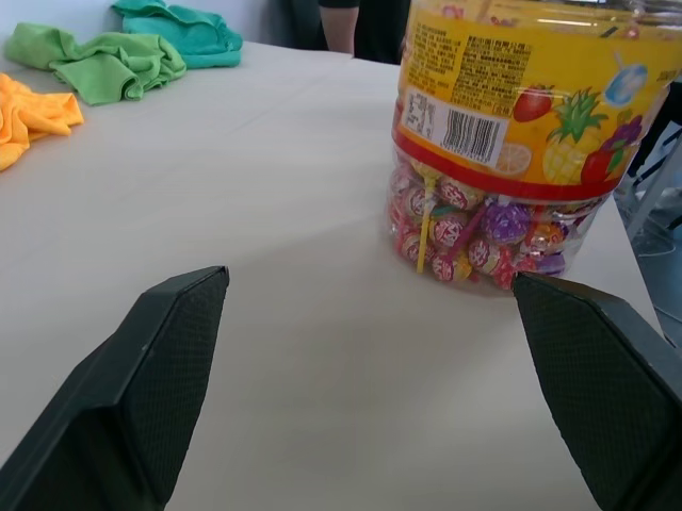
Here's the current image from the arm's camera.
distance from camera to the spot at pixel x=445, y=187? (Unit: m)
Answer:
0.226 m
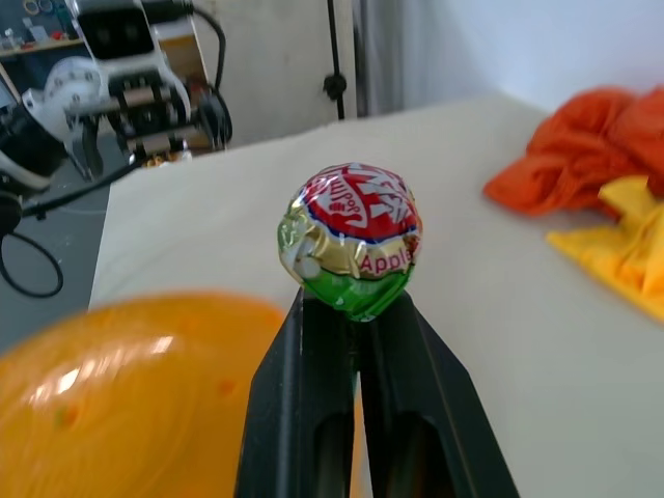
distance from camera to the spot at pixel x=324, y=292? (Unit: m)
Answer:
0.070 m
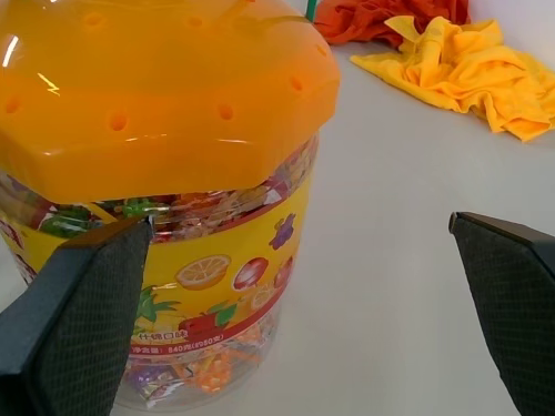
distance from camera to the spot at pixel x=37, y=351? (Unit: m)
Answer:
0.057 m
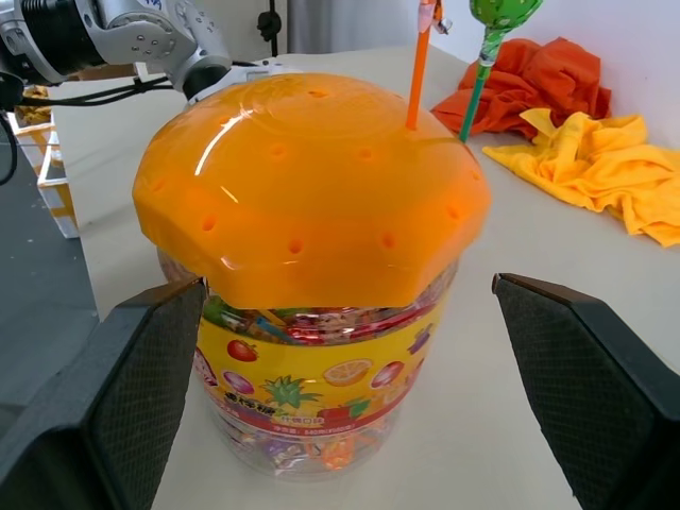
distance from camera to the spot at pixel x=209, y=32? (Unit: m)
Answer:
0.373 m
